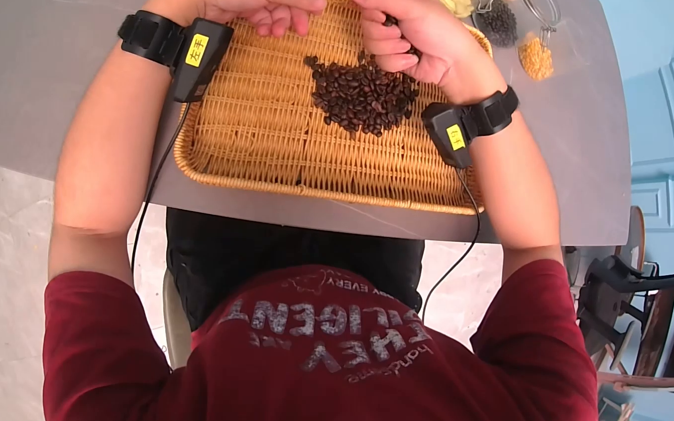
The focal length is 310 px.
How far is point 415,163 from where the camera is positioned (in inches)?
13.94

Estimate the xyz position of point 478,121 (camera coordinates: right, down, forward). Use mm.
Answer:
(137, -83, 265)

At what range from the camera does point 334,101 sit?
1.023 ft

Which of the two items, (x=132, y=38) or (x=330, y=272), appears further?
(x=330, y=272)

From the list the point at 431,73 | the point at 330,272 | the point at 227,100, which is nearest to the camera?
the point at 431,73

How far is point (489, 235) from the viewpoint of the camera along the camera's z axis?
1.304 feet

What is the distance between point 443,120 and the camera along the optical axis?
0.258 metres

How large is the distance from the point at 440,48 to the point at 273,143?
0.188m

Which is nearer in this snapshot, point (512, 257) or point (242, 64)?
point (242, 64)

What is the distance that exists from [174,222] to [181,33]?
0.369 m

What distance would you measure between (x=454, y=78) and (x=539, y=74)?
31.3 cm

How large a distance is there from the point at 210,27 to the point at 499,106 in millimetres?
258

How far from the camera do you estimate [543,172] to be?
0.271 metres

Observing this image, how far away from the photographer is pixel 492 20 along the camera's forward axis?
0.360 meters

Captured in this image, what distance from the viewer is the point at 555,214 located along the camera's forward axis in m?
0.287

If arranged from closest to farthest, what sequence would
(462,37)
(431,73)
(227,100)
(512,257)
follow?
(462,37), (431,73), (227,100), (512,257)

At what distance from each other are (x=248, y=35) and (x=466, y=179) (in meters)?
0.319

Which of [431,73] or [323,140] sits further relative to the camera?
[323,140]

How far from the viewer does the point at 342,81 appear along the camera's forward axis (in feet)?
1.022

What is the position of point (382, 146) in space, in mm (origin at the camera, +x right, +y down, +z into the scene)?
(52, -72, 340)

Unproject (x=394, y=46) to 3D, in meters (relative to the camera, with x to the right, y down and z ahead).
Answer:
(0.055, -0.153, 0.256)

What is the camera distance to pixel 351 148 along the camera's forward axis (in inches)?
12.95

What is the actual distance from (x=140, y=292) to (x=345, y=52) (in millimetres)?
1079
